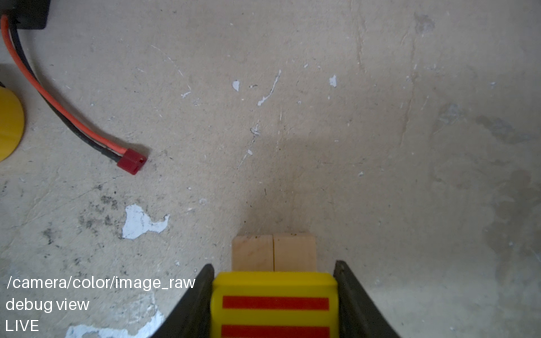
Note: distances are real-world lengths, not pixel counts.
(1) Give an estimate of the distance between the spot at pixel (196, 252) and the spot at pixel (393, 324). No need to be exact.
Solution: Around 133 millimeters
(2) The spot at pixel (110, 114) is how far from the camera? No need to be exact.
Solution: Around 136 millimeters
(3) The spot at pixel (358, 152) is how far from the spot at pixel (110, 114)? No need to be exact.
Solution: Around 179 millimeters
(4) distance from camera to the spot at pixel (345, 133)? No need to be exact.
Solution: Around 136 millimeters
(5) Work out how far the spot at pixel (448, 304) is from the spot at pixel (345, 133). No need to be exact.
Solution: Around 122 millimeters
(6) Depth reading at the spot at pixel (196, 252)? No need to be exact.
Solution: Around 125 millimeters
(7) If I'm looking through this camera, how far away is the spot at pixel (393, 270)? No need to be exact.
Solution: Around 124 millimeters
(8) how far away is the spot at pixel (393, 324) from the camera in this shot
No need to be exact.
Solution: Around 120 millimeters
